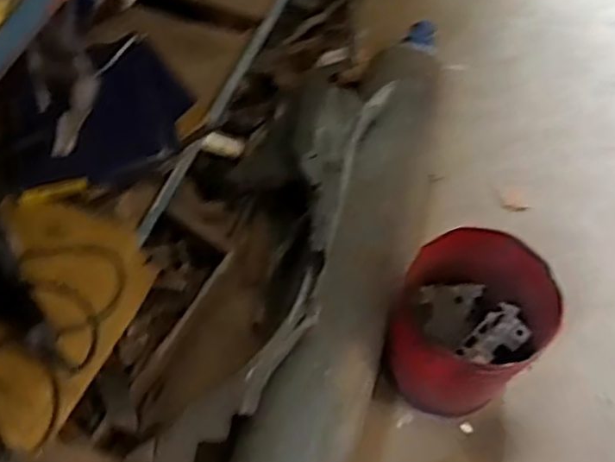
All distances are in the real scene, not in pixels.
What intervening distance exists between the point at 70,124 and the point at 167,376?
0.567 m

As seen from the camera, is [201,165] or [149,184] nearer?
[149,184]

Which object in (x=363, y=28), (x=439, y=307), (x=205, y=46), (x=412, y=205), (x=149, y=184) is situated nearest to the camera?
(x=149, y=184)

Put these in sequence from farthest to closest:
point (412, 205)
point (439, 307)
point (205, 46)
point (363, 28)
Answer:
point (363, 28), point (412, 205), point (439, 307), point (205, 46)

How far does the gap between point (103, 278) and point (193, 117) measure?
0.978ft

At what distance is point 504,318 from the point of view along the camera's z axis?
1337mm

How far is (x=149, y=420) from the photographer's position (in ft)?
4.332

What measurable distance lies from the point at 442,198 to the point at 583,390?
1.640ft

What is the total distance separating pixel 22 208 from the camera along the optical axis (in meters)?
0.987

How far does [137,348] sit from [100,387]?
0.095 metres

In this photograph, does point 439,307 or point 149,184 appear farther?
point 439,307

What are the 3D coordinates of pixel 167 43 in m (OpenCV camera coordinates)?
(-0.239, -0.317, 1.155)

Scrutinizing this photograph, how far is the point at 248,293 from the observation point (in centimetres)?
145.0

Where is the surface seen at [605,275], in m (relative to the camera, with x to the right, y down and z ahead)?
(0.720, 0.107, 1.754)

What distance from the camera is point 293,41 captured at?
5.677ft

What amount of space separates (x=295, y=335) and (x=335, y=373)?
9.2cm

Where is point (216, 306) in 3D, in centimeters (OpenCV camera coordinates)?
(-19.1, 15.6, 143.2)

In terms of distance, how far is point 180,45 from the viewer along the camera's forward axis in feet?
3.781

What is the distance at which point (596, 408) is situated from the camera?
1.468 metres

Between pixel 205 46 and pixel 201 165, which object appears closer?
pixel 205 46

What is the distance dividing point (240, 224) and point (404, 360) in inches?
17.52

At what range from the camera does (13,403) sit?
83.0 centimetres

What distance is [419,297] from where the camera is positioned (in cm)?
130.8
